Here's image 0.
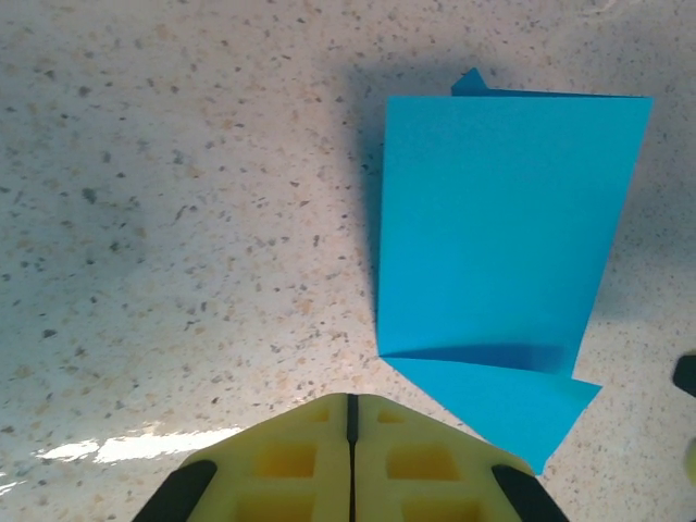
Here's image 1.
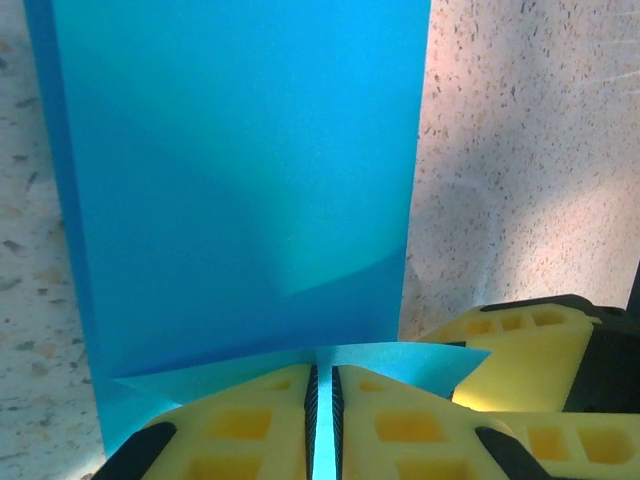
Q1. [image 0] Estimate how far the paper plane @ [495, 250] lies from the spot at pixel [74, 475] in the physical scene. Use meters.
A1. Roughly 0.158 meters

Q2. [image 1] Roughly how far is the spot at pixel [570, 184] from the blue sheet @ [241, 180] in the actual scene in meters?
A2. Roughly 0.230 meters

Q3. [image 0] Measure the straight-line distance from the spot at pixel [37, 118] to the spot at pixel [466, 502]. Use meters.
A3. Roughly 0.135 meters

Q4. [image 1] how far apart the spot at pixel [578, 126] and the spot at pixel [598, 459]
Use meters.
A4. Roughly 0.199 meters

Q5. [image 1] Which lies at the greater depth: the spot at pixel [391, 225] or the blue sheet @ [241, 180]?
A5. The spot at pixel [391, 225]

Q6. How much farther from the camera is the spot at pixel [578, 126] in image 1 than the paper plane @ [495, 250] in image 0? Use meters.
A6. 0.060 meters

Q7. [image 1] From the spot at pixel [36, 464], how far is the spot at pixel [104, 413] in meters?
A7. Roughly 0.014 meters

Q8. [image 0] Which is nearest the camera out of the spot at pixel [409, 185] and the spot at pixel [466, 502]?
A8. The spot at pixel [466, 502]

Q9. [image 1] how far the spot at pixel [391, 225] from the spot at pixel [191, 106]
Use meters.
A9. Roughly 0.074 meters

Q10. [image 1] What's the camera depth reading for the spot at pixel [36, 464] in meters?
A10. Roughly 0.076 meters

